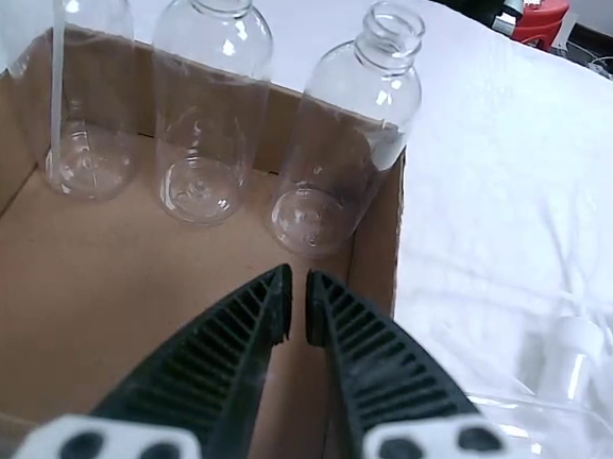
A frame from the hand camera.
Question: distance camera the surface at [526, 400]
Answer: Around 221 millimeters

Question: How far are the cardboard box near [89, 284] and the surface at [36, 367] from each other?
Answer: Around 38 millimeters

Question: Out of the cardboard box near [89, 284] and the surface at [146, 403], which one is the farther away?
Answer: The cardboard box near [89, 284]

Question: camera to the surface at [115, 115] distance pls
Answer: Around 201 millimeters

